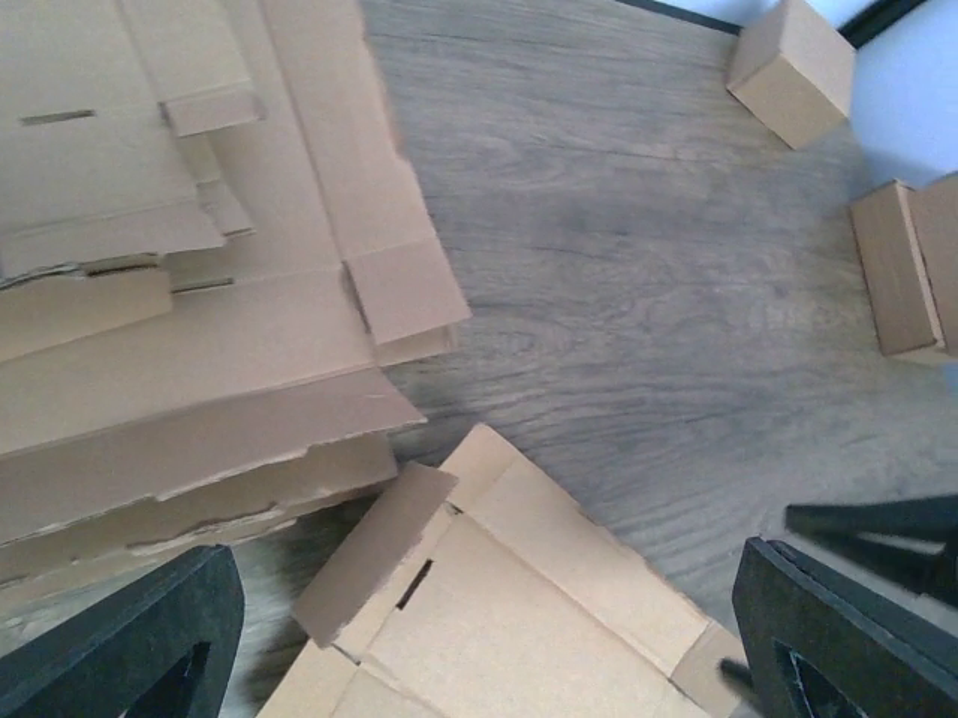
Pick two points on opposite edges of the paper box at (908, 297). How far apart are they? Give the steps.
Actual size ≈ 19.2 cm
Opposite edges: (886, 184), (921, 362)
Size in the image = √((921 − 886)² + (362 − 184)²) = 181 px
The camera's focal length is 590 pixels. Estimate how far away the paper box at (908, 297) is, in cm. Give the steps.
Depth = focal length × actual size ÷ size in the image = 590 × 19.2 ÷ 181 = 62.6 cm
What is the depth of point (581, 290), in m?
0.433
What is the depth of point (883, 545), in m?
0.258
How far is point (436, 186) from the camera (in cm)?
39.7
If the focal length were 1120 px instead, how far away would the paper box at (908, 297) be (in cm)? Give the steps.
Depth = focal length × actual size ÷ size in the image = 1120 × 19.2 ÷ 181 = 118.8 cm
